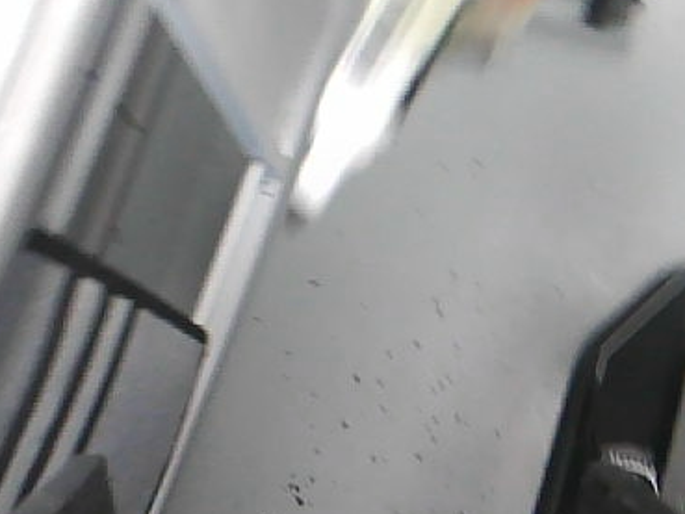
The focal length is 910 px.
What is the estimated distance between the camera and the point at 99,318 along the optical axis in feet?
1.525

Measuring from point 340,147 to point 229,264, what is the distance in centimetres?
52.7

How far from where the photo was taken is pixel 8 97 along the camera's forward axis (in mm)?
298

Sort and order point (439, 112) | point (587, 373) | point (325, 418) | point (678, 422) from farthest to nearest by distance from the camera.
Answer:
point (439, 112)
point (325, 418)
point (587, 373)
point (678, 422)

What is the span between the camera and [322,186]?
176 mm

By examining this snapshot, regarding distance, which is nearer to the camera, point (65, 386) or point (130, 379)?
point (65, 386)

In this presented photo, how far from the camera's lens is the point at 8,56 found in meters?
0.297

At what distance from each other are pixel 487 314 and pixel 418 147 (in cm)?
22.3

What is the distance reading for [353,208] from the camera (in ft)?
3.660

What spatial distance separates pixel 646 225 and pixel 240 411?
1.726 feet

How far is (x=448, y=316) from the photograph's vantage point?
1075 millimetres

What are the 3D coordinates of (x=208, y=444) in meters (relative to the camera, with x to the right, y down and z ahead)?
(-0.155, 0.218, 1.061)

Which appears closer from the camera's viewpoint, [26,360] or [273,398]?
[26,360]

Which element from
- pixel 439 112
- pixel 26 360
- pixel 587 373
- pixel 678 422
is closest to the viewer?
pixel 26 360

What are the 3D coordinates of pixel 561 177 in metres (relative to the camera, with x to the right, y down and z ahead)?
(0.264, -0.096, 1.105)

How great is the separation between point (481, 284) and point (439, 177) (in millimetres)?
143

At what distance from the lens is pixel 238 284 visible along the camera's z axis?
70.0 cm

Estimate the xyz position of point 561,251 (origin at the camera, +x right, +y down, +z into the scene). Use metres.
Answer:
(0.259, -0.007, 1.083)

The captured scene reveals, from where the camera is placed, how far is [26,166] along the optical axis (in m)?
0.304

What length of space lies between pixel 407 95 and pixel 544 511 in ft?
2.930

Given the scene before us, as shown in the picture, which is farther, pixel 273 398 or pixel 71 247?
pixel 273 398

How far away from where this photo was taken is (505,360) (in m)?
1.058

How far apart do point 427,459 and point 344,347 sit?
0.524 feet
